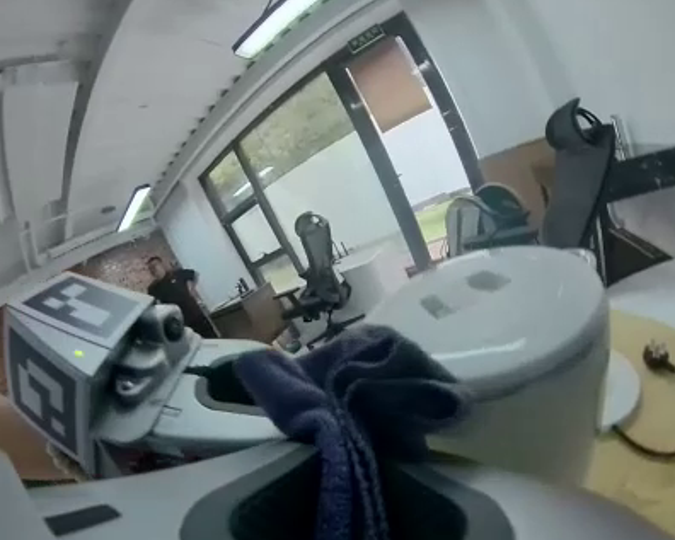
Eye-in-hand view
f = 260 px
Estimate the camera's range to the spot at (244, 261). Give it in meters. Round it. 3.9
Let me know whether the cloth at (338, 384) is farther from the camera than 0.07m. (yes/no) yes
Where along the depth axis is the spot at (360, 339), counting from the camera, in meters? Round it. 0.1
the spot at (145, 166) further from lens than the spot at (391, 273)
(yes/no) yes
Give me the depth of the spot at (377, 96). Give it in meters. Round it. 2.3
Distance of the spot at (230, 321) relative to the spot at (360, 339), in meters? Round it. 2.9
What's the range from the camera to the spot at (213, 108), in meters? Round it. 2.7
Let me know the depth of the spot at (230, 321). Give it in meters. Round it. 2.7
